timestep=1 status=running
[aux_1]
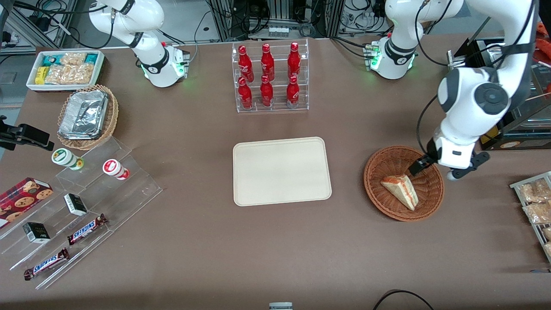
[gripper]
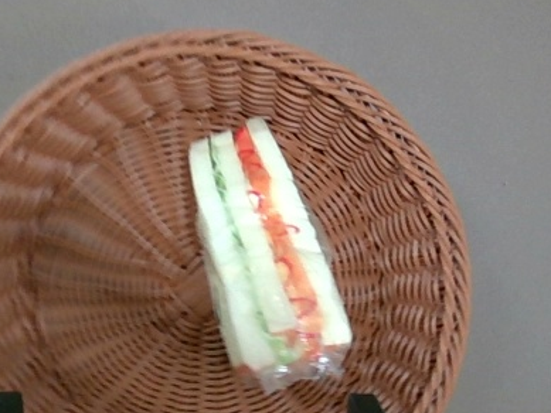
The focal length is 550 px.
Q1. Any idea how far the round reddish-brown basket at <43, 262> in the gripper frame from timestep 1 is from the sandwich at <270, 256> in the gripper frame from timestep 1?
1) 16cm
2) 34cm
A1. 1) 16cm

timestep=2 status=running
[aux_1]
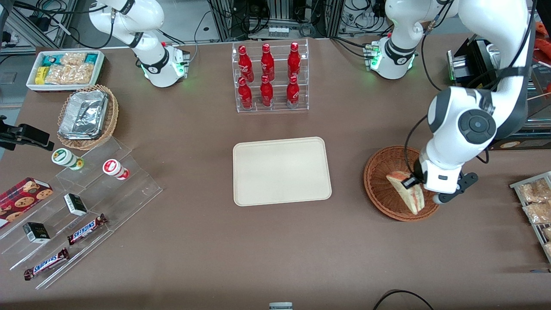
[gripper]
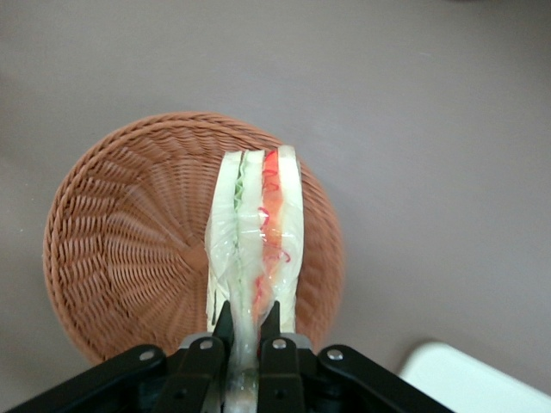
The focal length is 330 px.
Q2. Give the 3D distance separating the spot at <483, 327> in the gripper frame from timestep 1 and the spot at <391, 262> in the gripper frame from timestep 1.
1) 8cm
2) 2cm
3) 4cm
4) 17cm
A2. 1) 8cm

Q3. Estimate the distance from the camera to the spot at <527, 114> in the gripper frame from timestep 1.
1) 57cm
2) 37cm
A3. 2) 37cm

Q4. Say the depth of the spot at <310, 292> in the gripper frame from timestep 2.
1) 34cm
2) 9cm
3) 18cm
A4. 1) 34cm

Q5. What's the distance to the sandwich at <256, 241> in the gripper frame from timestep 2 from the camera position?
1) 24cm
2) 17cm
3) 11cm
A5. 2) 17cm

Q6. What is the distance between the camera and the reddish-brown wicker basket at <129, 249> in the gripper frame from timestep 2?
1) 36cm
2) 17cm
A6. 1) 36cm

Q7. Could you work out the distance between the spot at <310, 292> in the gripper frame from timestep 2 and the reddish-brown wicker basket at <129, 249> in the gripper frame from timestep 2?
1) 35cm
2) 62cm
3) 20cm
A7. 3) 20cm

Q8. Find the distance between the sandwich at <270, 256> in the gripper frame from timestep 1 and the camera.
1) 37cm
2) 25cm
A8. 2) 25cm

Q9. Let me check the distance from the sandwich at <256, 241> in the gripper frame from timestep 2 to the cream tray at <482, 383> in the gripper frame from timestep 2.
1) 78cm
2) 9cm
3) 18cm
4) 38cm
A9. 4) 38cm

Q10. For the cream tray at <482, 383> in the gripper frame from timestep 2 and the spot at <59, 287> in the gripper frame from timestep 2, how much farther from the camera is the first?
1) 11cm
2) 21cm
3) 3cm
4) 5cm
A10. 4) 5cm

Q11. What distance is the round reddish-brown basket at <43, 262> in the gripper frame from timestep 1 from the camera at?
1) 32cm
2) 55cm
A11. 1) 32cm

